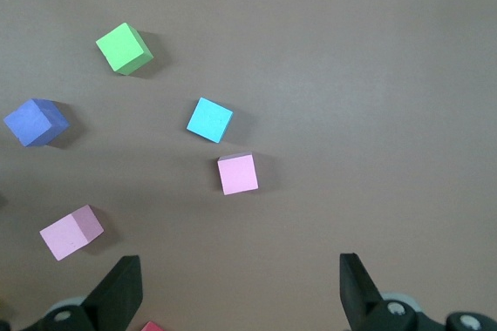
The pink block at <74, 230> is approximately 5.6 cm in width.
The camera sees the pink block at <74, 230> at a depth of 56.9 cm.
